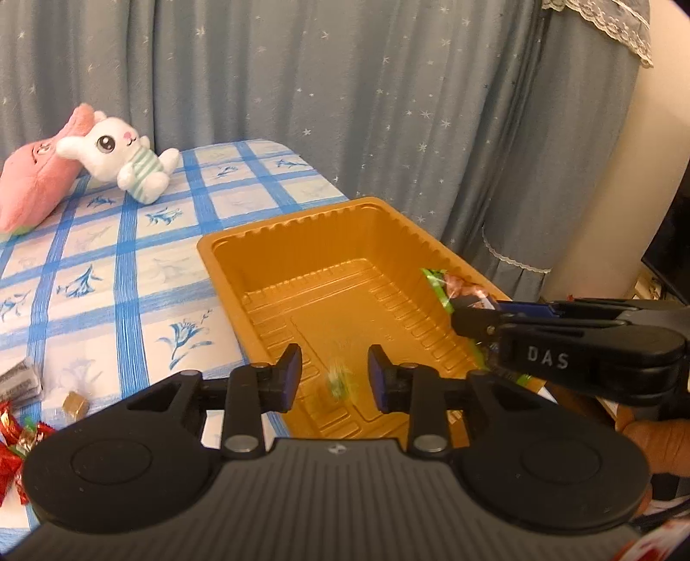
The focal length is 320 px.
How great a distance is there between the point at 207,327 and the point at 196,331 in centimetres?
1.1

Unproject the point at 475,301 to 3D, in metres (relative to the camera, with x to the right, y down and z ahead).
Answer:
(0.090, 0.018, 0.194)

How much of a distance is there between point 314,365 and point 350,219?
16.8 centimetres

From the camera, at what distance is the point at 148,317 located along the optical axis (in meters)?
0.273

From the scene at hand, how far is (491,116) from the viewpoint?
997 mm

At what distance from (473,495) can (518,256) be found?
126.8 cm

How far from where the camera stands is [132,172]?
36.8cm

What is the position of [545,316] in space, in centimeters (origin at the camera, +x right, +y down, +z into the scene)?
(12.8, 2.6, 16.7)

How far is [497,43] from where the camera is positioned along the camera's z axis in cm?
74.3

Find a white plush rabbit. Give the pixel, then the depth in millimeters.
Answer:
[125,158], 358 millimeters

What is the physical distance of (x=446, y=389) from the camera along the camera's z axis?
0.297ft

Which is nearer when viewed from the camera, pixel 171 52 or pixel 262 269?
pixel 262 269

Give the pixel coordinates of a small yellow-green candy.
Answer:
(339, 382)

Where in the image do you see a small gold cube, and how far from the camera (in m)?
[76,404], 0.180 m

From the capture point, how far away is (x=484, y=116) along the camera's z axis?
1.017 m

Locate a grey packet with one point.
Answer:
(20, 382)

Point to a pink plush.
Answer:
[30,192]

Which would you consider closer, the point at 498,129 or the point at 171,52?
the point at 171,52

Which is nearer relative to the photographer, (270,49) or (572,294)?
(270,49)

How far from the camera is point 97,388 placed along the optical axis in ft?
0.676

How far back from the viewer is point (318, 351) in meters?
0.275

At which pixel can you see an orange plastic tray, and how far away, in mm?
[276, 233], 308 mm

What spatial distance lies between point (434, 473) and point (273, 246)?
28.0cm
